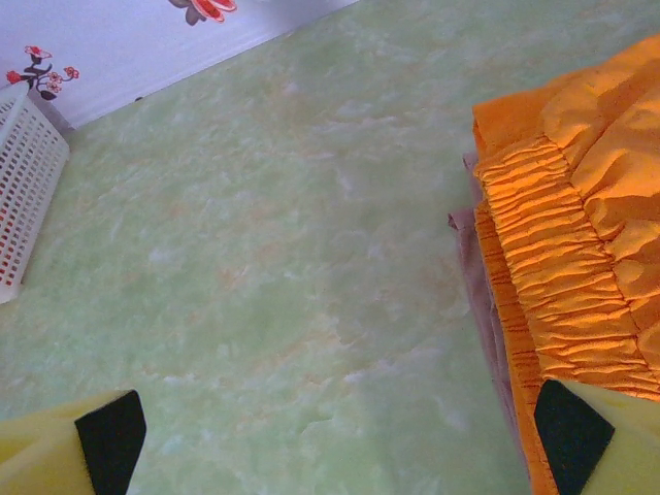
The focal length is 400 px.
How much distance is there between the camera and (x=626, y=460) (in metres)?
0.067

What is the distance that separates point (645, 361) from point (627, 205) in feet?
0.217

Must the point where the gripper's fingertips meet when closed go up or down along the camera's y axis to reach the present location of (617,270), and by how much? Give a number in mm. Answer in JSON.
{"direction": "up", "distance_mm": 27}

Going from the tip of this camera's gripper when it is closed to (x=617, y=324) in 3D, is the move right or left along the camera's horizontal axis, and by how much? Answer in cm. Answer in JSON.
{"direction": "right", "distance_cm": 11.1}

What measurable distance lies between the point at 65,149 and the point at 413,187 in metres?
0.585

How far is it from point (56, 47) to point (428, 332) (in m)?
0.633

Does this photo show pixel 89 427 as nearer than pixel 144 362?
Yes

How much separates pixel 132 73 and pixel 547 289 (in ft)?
2.093

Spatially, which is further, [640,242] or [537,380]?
[537,380]

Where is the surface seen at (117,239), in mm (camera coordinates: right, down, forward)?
(-265, -10, 490)

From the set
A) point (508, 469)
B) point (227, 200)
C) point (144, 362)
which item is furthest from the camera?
point (227, 200)

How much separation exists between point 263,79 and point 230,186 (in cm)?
16.2

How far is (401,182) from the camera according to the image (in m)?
0.350

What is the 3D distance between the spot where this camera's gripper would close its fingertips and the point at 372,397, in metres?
0.199

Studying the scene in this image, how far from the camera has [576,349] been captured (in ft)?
0.530

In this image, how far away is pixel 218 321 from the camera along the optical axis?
1.203ft

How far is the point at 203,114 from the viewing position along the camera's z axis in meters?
0.533

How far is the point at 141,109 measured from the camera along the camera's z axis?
2.014 ft

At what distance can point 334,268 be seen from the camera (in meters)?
0.339

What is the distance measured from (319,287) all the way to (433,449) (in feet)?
0.486

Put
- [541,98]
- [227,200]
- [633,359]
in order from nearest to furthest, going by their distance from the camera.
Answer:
[633,359] → [541,98] → [227,200]

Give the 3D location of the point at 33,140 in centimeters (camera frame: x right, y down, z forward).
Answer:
(-43.4, -15.6, 57.5)

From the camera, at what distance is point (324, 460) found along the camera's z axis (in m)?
0.273

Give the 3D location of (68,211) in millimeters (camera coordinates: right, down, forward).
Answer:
(-379, -52, 570)

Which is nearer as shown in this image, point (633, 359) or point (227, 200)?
point (633, 359)

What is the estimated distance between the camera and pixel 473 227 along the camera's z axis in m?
0.288

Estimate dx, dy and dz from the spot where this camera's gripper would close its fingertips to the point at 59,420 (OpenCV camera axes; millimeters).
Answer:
(-54, -4, -17)
